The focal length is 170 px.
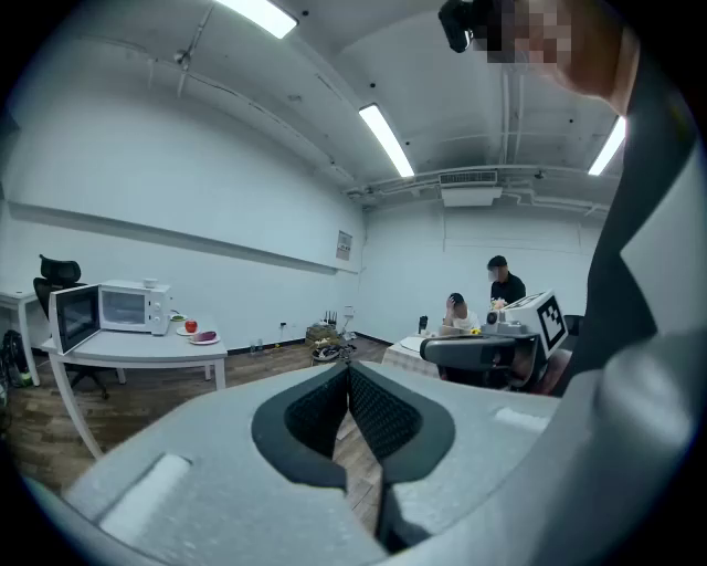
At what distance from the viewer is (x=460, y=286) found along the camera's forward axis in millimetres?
2691

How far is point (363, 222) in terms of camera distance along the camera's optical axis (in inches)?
152.16

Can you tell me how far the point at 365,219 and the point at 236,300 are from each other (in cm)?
319.1

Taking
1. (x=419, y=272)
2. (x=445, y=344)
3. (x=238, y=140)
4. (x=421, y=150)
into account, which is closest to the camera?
(x=445, y=344)

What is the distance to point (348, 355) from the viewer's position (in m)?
2.543

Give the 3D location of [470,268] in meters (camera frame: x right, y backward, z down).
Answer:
(2.136, -2.618, -0.216)

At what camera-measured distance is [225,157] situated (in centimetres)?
147.1

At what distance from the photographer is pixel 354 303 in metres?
3.837

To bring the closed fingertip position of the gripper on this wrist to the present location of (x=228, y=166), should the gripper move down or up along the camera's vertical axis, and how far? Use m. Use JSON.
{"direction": "up", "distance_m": 1.432}

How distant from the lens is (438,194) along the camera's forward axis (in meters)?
2.911

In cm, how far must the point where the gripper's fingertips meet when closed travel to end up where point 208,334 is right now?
109.6

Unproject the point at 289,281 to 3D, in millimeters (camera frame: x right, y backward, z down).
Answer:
(-975, -2606, 20)

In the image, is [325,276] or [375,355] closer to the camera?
[375,355]

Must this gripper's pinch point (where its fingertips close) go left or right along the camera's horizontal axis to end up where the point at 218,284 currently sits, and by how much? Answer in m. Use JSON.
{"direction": "left", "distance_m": 1.643}

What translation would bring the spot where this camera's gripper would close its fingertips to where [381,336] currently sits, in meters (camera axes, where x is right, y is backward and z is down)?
(0.658, -3.328, 1.157)

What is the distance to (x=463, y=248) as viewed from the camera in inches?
106.56

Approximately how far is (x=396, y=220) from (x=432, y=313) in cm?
209.6

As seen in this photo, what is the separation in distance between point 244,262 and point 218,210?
740 millimetres

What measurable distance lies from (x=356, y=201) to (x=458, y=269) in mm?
2561

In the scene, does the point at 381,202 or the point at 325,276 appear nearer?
the point at 325,276

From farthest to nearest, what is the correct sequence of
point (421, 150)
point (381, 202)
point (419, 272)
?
point (381, 202) > point (419, 272) > point (421, 150)

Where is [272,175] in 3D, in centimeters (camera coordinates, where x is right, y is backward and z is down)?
(-110.0, -200.7, -148.0)

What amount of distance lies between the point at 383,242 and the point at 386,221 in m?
0.500

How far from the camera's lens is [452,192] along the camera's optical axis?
7.721 ft

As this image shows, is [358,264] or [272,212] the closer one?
[272,212]

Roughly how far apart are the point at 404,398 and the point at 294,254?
2.595 meters

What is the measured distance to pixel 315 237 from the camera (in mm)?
2761
